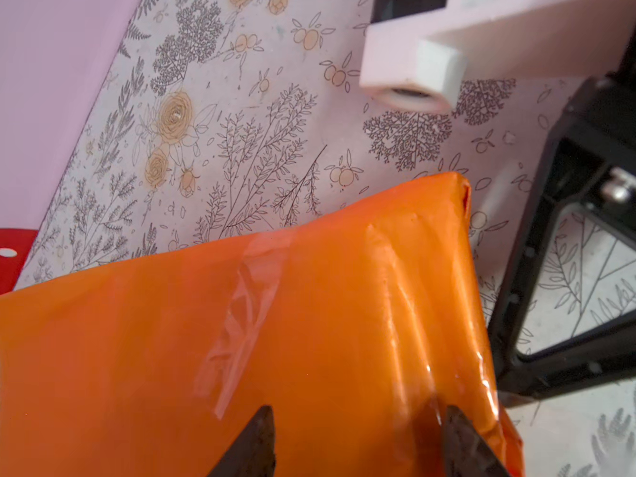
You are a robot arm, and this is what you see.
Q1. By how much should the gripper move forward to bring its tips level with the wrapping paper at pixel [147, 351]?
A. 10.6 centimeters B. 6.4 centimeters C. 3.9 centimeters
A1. C.

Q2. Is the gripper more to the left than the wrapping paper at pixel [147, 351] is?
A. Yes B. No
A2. B.

